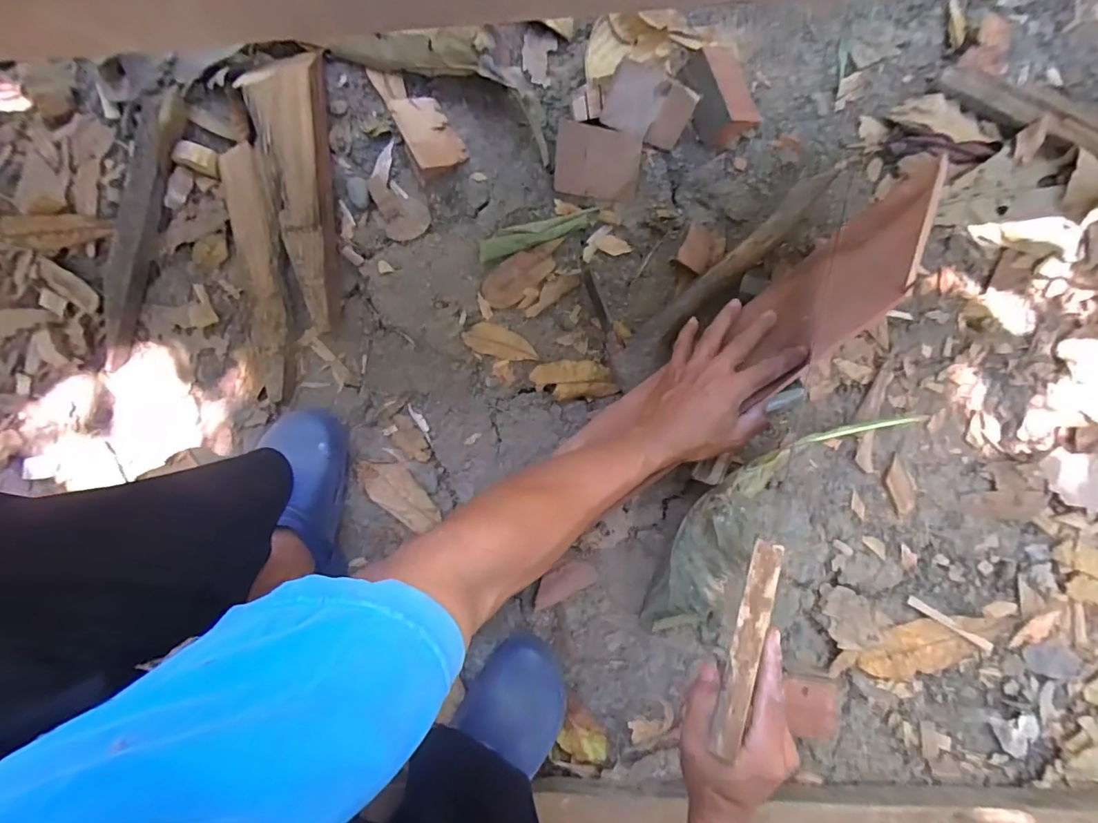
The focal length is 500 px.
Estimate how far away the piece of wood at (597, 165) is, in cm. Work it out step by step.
Opposite edges: (554, 155), (639, 171)
True span ≈ 10.1 cm
Apparent span = √((639 − 554)² + (171 − 155)²) = 86 px
Distance from the camera = focal length × true span / apparent span = 500 × 10.1 / 86 = 58.7 cm
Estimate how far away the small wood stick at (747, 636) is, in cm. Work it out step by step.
Opposite edges: (771, 542), (722, 760)
True span ≈ 16.4 cm
Apparent span = √((771 − 722)² + (760 − 542)²) = 223 px
Distance from the camera = focal length × true span / apparent span = 500 × 16.4 / 223 = 36.8 cm
